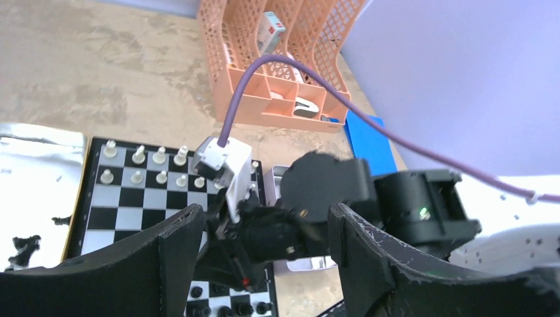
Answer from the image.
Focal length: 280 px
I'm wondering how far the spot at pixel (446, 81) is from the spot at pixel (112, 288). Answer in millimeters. 903
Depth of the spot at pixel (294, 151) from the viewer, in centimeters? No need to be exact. 64
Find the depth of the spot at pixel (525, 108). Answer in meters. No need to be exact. 0.66
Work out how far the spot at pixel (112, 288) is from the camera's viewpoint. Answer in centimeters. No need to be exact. 7
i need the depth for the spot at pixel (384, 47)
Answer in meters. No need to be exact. 0.91
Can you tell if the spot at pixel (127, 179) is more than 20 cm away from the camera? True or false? True.
